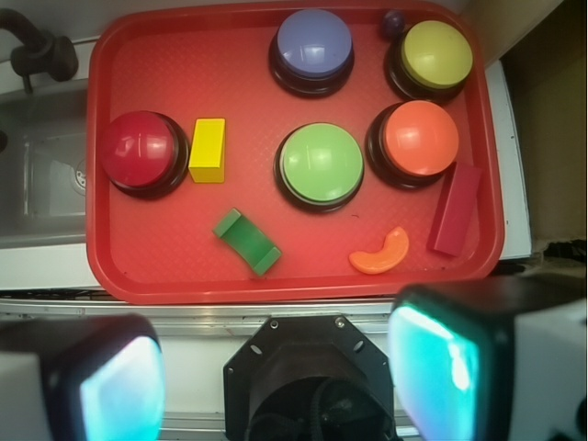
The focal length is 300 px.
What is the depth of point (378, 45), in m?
0.309
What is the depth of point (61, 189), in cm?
29.6
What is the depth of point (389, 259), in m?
0.284
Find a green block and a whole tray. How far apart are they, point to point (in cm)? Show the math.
Green block: at (246, 241), depth: about 27.3 cm
Whole tray: at (183, 73), depth: about 30.3 cm
Gap across the image: about 18.3 cm
Depth gap = 30.3 - 27.3 = 3.0 cm
Distance = sqrt(gap across the image^2 + depth gap^2) = sqrt(18.3^2 + 3.0^2) = 18.5 cm
